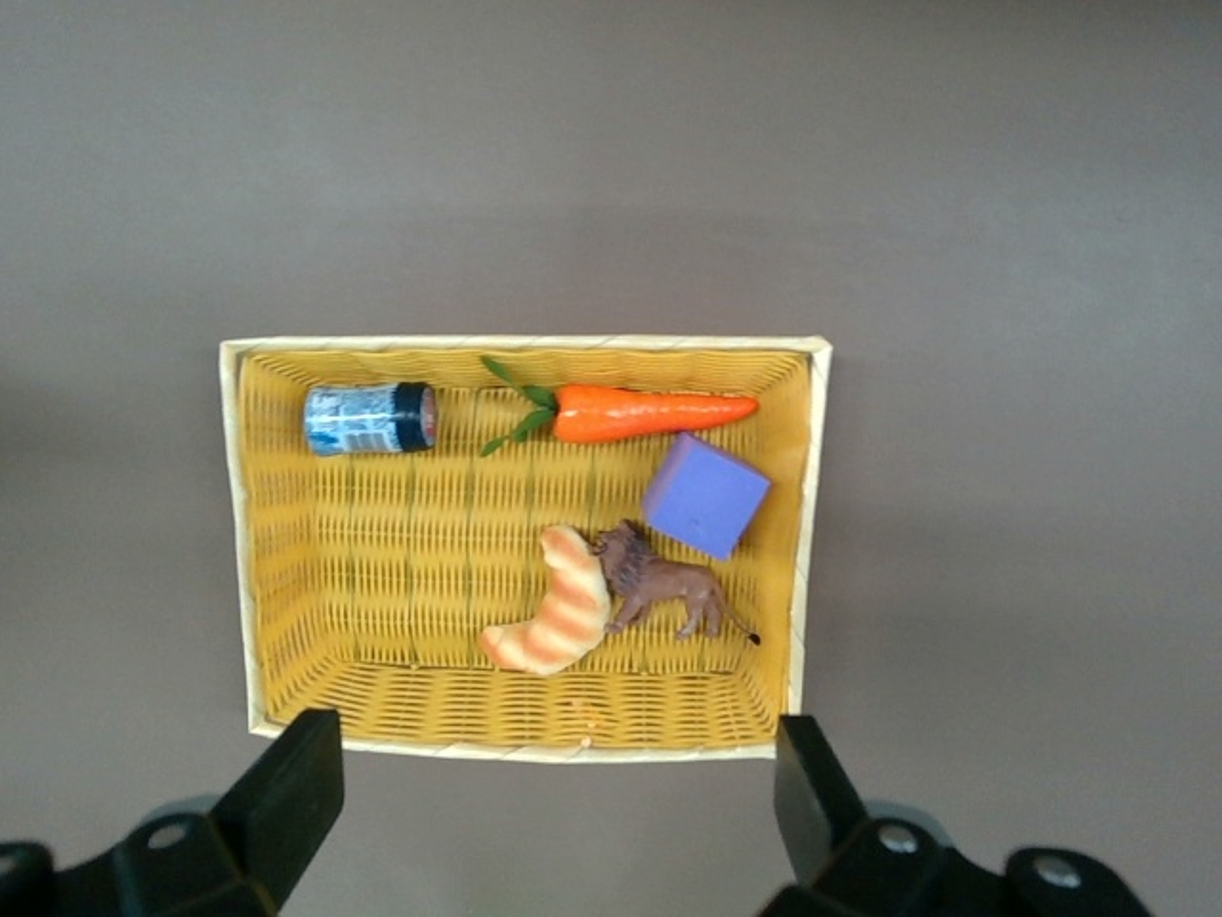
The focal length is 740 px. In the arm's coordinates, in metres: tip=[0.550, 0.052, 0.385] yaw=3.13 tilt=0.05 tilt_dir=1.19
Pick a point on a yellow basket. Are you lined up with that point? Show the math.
Yellow basket: at (379, 562)
Where the gripper would land: (604, 460)
Error right in the image ≈ -0.170 m
Error up in the image ≈ -0.076 m
Image right, in the arm's axes = (cos(yaw), sin(yaw)) = (cos(3.13), sin(3.13)) = (-1.000, 0.012)
Image up, in the arm's axes = (-sin(yaw), cos(yaw)) = (-0.012, -1.000)
Move = error right × image right + error up × image up = -0.170 × (-1.000, 0.012) + (-0.076) × (-0.012, -1.000) = (0.171, 0.074) m
New position = tip + move = (0.550, 0.052) + (0.171, 0.074) = (0.721, 0.126) m
Length of the move = √(0.171² + 0.074²) = 0.186 m
Lined up (within 0.02 m)? 0.186 ≥ 0.02, so no
